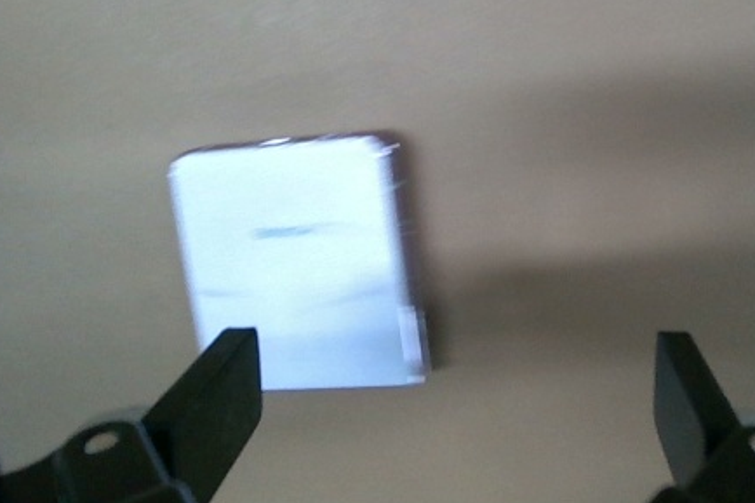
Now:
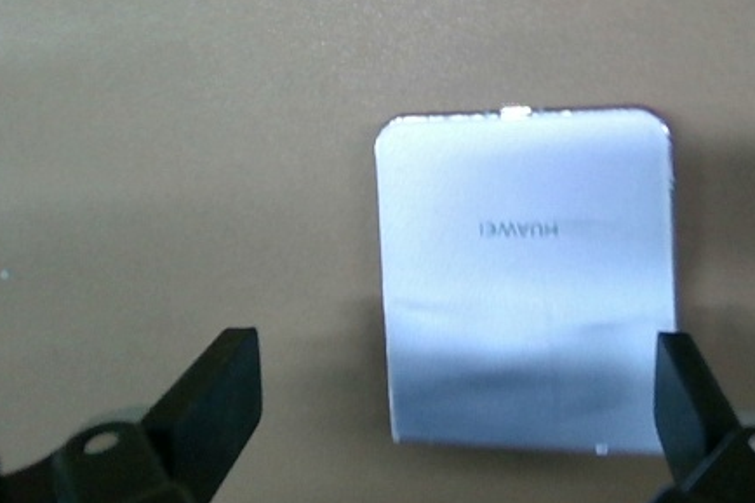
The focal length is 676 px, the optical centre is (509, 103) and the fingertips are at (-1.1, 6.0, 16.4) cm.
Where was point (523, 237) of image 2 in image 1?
[284, 237]
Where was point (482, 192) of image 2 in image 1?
[252, 206]
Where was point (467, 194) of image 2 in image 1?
[240, 208]
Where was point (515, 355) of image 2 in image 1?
[289, 324]
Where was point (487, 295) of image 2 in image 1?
[264, 282]
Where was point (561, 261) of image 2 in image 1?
[313, 254]
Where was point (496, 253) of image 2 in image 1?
[266, 251]
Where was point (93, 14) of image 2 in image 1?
out of view
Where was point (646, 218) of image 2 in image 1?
[372, 218]
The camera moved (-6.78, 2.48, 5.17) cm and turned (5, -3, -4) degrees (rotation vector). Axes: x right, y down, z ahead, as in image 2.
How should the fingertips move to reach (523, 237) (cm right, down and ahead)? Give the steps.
Same point in image 1: (284, 237)
Lens distortion: small
Without the rotation = (284, 237) rotated by (-5, 3, 4) degrees = (308, 282)
Disparity in x = 308 - 523 = -215 px
Pixels from centre = 308 - 509 = -201 px
Depth = (focal length * move right - pixels from centre * move ahead) / disparity = (676 * (-6.78) - (-201) * 5.17) / (-215) = (-4583.28 - (-1039.17)) / (-215) = -3544.11 / (-215) = 16.5 cm
Right of the camera = (x - centre x) * depth / focal length = (523 - 509) * 16.5 / 676 = 0.3 cm
Down from the camera = (y - centre y) * depth / focal length = (237 - 103) * 16.5 / 676 = 3.3 cm
Offset = (right, down, depth) - fingertips = (0.3, 3.3, 16.5) - (-1.1, 6.0, 16.4) = (1.4, -2.7, 0.1) cm
Between the fingers? no
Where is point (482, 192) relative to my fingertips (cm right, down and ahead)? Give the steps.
Same point in image 1: (252, 206)
Lens distortion: small
Without the rotation = (252, 206) rotated by (-5, 3, 4) degrees = (279, 248)
Disparity in x = 279 - 482 = -203 px
Pixels from centre = 279 - 509 = -230 px
Depth = (focal length * move right - pixels from centre * move ahead) / disparity = (676 * (-6.78) - (-230) * 5.17) / (-203) = (-4583.28 - (-1189.1)) / (-203) = -3394.18 / (-203) = 16.7 cm
Right of the camera = (x - centre x) * depth / focal length = (482 - 509) * 16.7 / 676 = -0.7 cm
Down from the camera = (y - centre y) * depth / focal length = (192 - 103) * 16.7 / 676 = 2.2 cm
Offset = (right, down, depth) - fingertips = (-0.7, 2.2, 16.7) - (-1.1, 6.0, 16.4) = (0.4, -3.8, 0.3) cm
Between the fingers? no
